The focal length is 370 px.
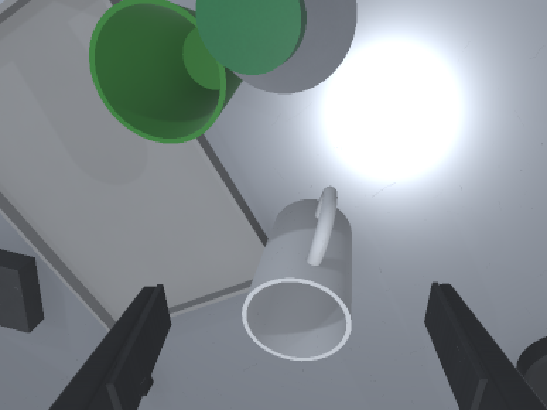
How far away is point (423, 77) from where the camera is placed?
25.0 cm

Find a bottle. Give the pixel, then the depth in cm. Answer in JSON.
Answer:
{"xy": [270, 13], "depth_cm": 9.9}

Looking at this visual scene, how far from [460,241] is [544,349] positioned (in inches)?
5.54

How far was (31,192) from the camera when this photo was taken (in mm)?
364

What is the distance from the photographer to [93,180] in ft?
1.129

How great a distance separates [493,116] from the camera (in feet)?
0.828

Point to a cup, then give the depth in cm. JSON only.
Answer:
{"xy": [157, 71], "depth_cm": 24.9}

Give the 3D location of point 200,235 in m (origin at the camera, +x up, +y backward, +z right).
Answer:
(-0.027, -0.351, -0.067)

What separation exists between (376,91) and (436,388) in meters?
0.326

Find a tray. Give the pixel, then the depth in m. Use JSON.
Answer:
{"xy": [85, 161], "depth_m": 0.336}

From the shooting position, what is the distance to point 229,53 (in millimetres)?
106

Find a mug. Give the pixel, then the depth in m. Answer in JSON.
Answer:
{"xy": [301, 307], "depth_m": 0.296}

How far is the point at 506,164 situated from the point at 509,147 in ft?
0.045

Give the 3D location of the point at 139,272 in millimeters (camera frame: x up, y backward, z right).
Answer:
(-67, -387, -133)

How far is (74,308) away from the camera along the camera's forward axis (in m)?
0.436

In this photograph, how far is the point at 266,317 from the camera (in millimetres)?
273

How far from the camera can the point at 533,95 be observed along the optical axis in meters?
0.240
